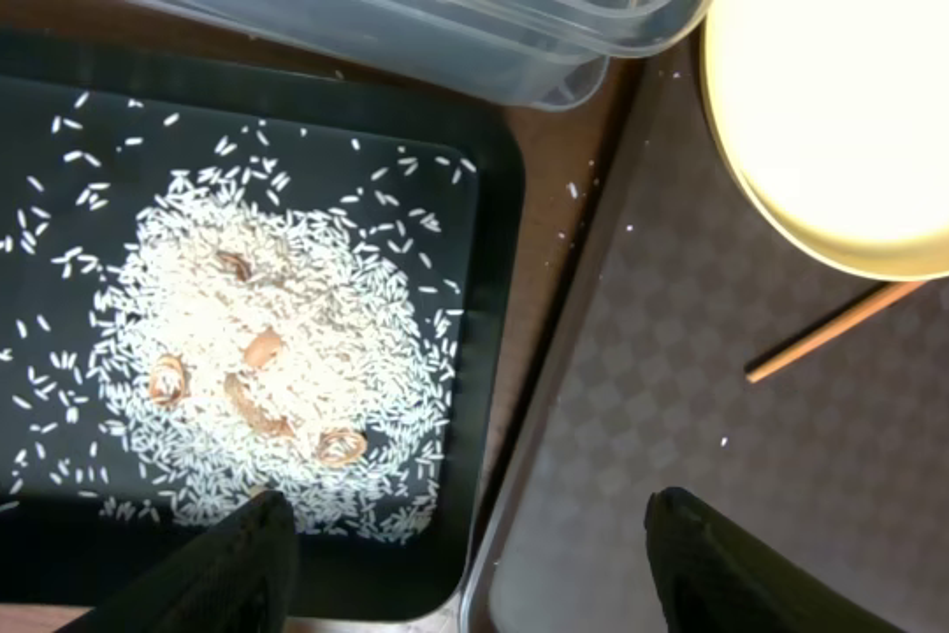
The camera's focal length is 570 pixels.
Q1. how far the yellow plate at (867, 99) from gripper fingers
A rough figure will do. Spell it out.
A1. Two hundred fifty-one millimetres

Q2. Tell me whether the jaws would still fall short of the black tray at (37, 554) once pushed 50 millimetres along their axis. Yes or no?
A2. Yes

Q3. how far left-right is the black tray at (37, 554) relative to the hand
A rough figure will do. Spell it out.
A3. Left: one hundred sixty-seven millimetres

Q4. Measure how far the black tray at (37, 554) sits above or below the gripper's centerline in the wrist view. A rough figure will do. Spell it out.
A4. Down: one hundred eight millimetres

